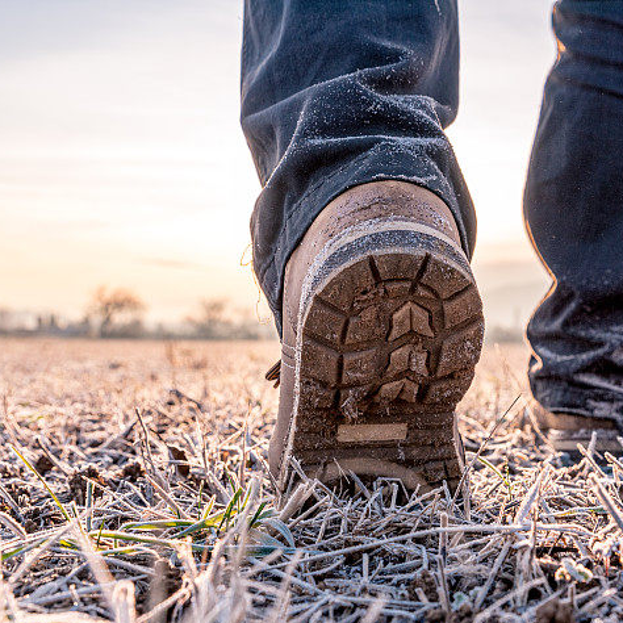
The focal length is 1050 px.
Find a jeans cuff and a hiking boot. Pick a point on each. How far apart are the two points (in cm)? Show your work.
Jeans cuff: at (350, 178), depth ≈ 62.5 cm
Hiking boot: at (377, 339), depth ≈ 58.5 cm
Difference across the image ≈ 9.8 cm
Depth difference = 62.5 - 58.5 = 4.0 cm
Straight-line distance = √(difference across the image² + depth difference²) = √(9.8² + 4.0²) = 10.6 cm
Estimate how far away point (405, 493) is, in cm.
63.7
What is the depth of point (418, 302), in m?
0.579
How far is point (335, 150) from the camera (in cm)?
63.8
